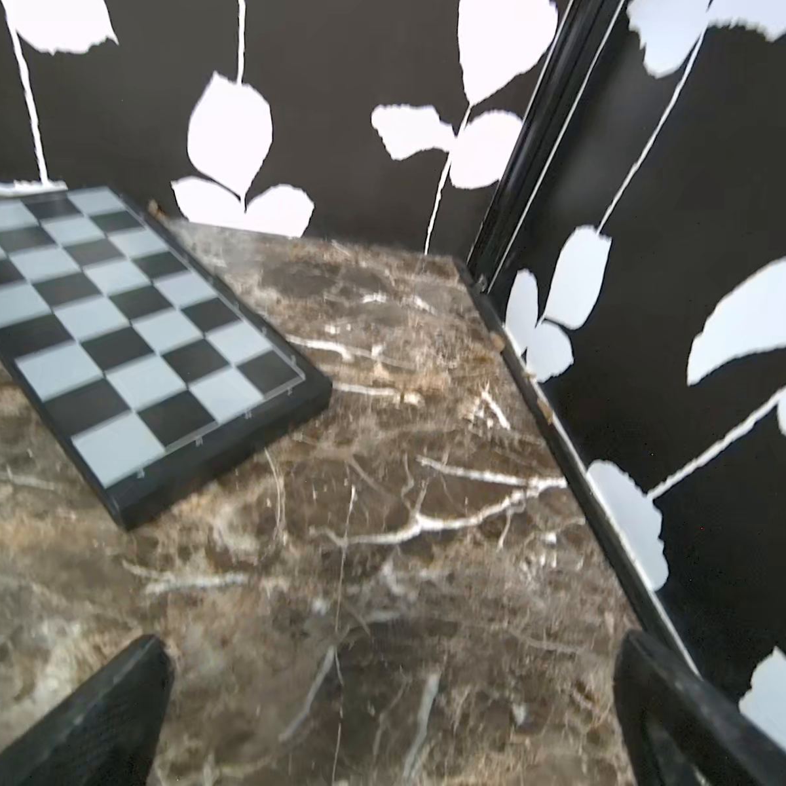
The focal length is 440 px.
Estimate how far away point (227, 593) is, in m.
0.225
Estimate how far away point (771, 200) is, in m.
0.276
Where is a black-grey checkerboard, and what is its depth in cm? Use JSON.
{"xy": [161, 380], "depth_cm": 26.3}
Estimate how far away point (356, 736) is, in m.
0.200
